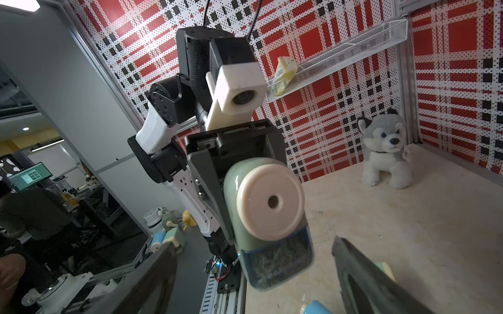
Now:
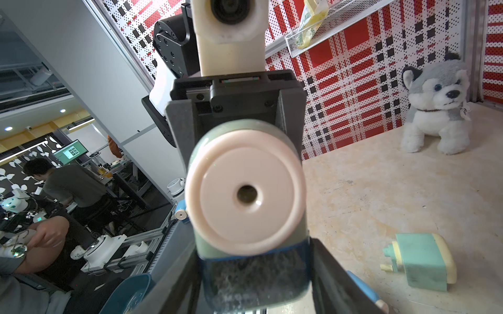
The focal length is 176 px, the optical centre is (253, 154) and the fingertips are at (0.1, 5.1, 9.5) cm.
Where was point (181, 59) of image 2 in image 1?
[173, 111]
